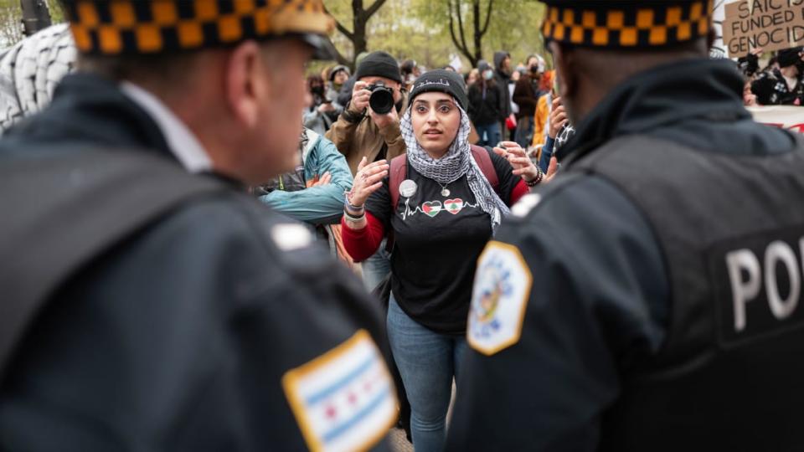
**Question:** What is the direct line distance between the black t-shirt at (438, 246) and the photographer with camera at (373, 132)? Answer in a sentence.
**Answer:** The real-world distance between the black t-shirt at (438, 246) and the photographer with camera at (373, 132) is approximately 1.11 m.

**Question:** How far would I have to move to get from the black and white keffiyeh scarf at (455, 166) to the backpack at (403, 172) in a straight line? Answer in a sentence.
**Answer:** The actual distance between the black and white keffiyeh scarf at (455, 166) and the backpack at (403, 172) is close to 0.15 m.

